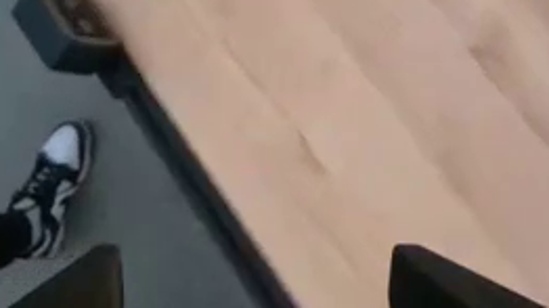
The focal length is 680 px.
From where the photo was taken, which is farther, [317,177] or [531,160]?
[317,177]

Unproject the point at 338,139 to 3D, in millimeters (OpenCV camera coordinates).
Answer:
(33, -8, 368)

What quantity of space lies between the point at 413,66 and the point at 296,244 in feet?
0.372

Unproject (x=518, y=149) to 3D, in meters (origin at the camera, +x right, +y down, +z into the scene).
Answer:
(0.116, -0.002, 0.340)

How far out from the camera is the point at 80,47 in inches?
14.35

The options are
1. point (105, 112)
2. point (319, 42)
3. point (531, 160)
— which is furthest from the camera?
point (105, 112)

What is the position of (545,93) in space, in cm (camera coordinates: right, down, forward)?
(12.7, -2.9, 33.5)

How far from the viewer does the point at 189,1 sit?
1.291 feet

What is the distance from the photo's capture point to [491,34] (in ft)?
1.123

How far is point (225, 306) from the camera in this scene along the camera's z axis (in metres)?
1.260

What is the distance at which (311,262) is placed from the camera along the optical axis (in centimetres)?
37.5

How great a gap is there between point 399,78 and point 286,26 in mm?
68

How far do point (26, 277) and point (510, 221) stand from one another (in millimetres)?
1241

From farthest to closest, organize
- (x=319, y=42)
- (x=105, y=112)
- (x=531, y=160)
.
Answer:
(x=105, y=112) → (x=319, y=42) → (x=531, y=160)

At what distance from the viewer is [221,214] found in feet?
1.284

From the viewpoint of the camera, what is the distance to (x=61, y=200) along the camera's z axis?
1305mm

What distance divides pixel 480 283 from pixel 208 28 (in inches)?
12.54

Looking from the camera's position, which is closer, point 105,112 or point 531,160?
point 531,160

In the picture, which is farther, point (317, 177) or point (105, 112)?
point (105, 112)

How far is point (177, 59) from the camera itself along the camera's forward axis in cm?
39.8

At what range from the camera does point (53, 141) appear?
51.71 inches

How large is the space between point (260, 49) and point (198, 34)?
0.132 feet

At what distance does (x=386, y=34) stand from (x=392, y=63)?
0.051ft
